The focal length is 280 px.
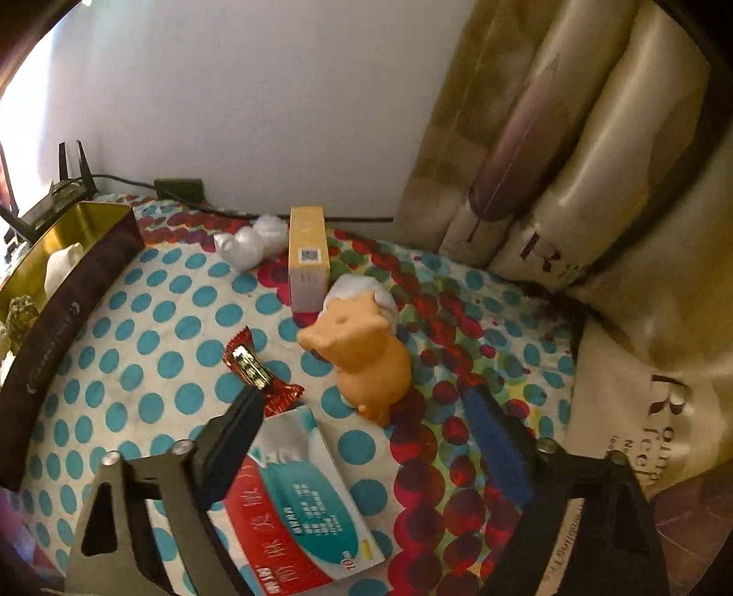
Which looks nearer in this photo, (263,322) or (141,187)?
(263,322)

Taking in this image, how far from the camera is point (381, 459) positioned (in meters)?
0.164

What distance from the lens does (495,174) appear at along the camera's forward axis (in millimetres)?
196

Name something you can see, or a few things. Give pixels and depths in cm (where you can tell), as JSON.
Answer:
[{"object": "orange toy animal", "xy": [367, 353], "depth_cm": 15.1}, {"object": "red foil candy", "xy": [257, 372], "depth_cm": 16.9}, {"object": "white crumpled wad", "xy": [367, 287]}, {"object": "yellow carton", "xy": [309, 257], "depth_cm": 20.1}]

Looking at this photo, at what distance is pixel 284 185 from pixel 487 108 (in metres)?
0.230

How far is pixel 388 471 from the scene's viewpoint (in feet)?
0.523

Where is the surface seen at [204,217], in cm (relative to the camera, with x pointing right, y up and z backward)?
(-19.9, 11.7, -29.3)

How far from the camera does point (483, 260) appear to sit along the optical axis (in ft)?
0.944

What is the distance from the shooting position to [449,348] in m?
0.232

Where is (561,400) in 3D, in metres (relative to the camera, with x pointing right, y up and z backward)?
(0.181, -0.082, -0.206)

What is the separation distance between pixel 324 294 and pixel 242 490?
0.151 meters

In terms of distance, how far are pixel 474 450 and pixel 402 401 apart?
6.4 centimetres

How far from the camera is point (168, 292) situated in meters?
0.217

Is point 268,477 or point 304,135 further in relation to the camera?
point 304,135

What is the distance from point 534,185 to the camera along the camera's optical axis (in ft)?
0.624

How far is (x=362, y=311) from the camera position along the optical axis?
6.10 inches

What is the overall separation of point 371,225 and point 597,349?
28.4 cm
